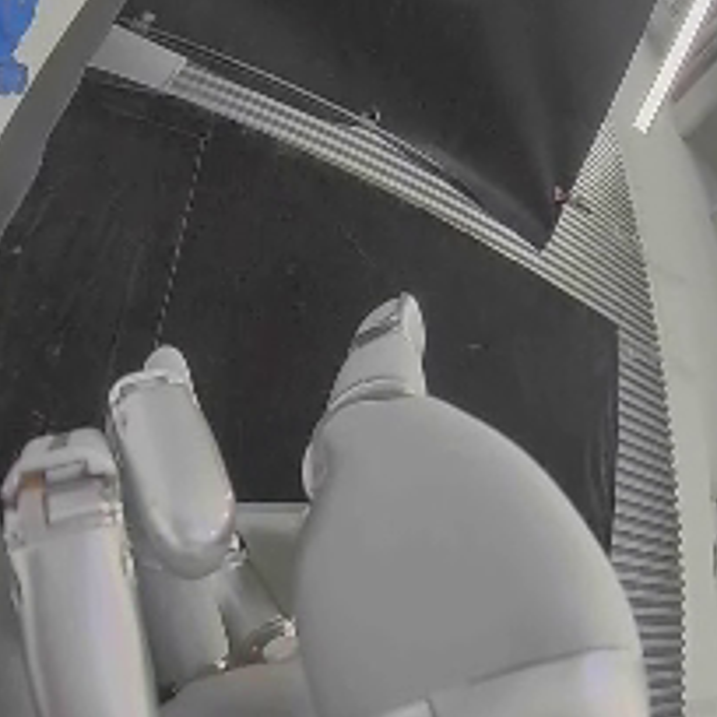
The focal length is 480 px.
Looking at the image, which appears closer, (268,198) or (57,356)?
(57,356)

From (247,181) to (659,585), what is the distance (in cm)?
132.9

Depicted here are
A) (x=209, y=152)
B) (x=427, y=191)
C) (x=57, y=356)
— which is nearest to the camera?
(x=57, y=356)

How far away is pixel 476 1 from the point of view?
38.00 inches

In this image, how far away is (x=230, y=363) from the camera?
819mm

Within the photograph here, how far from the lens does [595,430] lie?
3.760 feet

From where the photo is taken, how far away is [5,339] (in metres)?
0.652

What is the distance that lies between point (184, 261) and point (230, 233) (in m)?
0.102

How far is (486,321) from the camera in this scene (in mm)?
1078

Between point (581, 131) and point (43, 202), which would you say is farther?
point (581, 131)

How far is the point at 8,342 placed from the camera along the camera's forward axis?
65.3 cm

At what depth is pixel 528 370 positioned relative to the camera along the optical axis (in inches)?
43.06

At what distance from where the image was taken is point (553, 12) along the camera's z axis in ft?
3.240

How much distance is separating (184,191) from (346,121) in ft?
1.397

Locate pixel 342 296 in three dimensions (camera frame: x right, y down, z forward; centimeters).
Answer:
(-3.1, -9.8, 94.5)

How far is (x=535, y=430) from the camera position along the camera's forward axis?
1055 mm

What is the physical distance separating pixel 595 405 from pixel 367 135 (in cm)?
80.0

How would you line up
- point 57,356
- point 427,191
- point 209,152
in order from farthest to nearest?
point 427,191 → point 209,152 → point 57,356

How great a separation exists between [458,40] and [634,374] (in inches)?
36.72

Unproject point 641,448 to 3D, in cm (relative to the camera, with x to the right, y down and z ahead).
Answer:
(82.4, 20.0, 124.8)

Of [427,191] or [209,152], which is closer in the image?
[209,152]

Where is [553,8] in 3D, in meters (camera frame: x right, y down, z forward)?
(0.475, -0.666, 0.983)

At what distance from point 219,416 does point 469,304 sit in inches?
23.31
